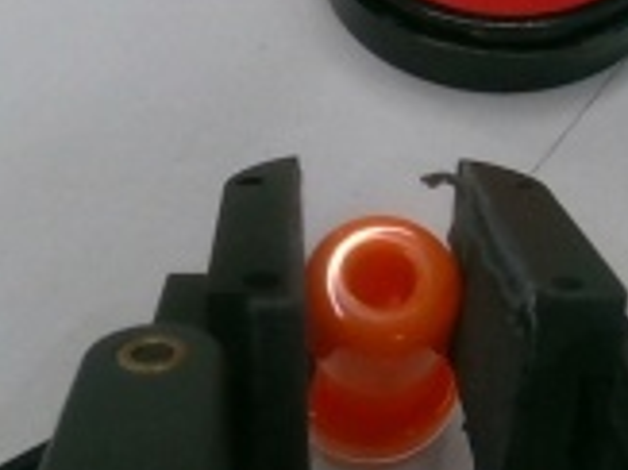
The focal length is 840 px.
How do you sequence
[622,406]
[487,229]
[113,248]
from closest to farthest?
1. [622,406]
2. [487,229]
3. [113,248]

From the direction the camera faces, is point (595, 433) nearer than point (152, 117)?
Yes

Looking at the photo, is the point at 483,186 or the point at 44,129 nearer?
the point at 483,186

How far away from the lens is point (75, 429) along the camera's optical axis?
2.59 inches

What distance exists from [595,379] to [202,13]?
11.3cm

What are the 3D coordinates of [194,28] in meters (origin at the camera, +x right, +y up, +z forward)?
(-0.023, 0.039, 0.165)

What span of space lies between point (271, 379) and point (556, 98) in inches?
3.66

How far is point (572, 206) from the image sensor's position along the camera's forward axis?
140 mm

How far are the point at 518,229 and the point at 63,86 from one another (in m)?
0.099

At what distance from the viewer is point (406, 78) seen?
0.156 meters

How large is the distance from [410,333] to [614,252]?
0.052 metres

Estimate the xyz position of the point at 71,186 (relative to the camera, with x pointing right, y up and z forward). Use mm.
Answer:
(-42, 8, 148)

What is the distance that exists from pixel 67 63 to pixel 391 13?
0.203ft

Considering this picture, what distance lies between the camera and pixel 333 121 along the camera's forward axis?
0.152 m

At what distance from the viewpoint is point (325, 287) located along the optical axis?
0.335 ft

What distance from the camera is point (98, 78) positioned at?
0.524 ft

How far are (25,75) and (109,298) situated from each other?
0.170 ft

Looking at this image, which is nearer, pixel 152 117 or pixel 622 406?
pixel 622 406

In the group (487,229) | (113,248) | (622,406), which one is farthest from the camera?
(113,248)

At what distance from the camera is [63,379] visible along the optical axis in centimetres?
13.0

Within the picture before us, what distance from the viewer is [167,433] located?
0.065 m

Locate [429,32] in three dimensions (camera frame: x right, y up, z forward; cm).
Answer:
(2.0, 3.4, 14.6)

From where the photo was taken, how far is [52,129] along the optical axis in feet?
0.507
